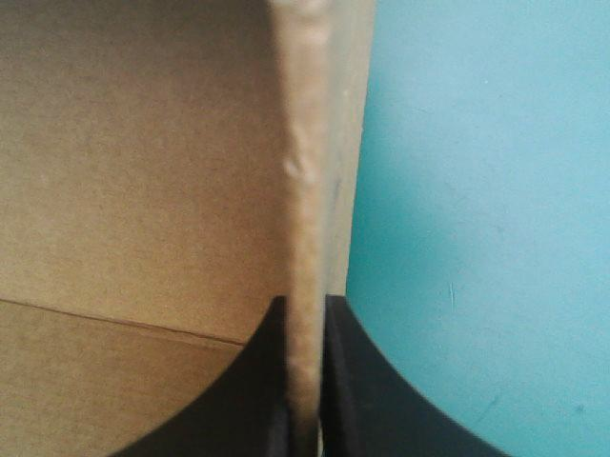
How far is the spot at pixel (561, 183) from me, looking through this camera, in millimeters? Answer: 218 mm
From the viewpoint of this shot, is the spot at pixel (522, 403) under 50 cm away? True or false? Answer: true
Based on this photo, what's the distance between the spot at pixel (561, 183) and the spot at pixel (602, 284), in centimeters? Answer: 5.0 cm
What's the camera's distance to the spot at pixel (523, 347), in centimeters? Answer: 22.3 cm
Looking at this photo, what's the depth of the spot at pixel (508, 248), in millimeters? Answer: 222 mm
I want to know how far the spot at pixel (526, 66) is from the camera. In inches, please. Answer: 8.6 in
